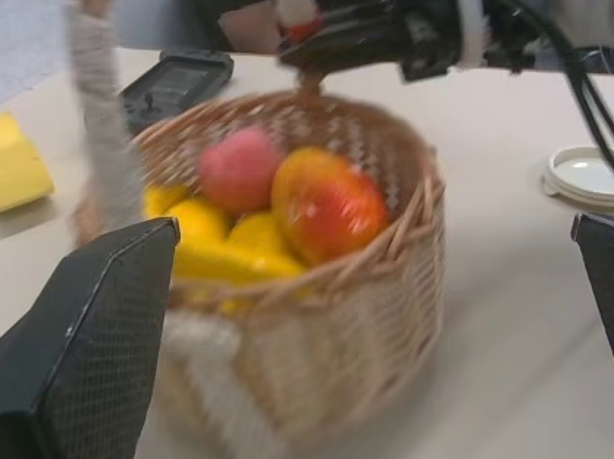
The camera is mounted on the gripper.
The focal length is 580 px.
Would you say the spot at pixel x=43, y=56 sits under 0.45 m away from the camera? no
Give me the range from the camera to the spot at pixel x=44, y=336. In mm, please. That's 65 mm.
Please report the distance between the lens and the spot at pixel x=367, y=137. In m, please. About 0.352 m from the camera.
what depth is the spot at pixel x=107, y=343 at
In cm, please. The depth is 7.2 cm.
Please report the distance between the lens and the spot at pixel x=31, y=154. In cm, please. Maybe 56.9 cm.
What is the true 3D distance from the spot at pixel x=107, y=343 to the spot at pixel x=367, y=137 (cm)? Best guess: 29.6 cm.
